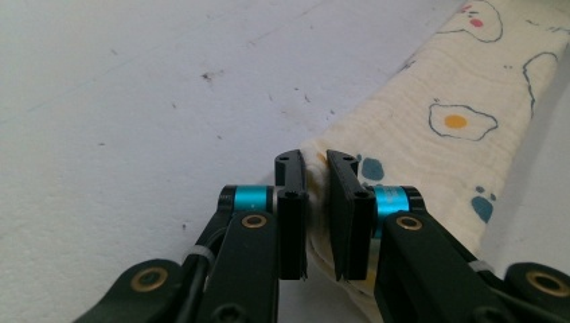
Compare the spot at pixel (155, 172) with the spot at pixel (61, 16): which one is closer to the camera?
the spot at pixel (155, 172)
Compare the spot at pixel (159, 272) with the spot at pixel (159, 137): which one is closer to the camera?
the spot at pixel (159, 272)
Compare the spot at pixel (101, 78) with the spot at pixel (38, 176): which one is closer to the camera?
the spot at pixel (38, 176)
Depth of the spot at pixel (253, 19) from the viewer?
about 206 millimeters
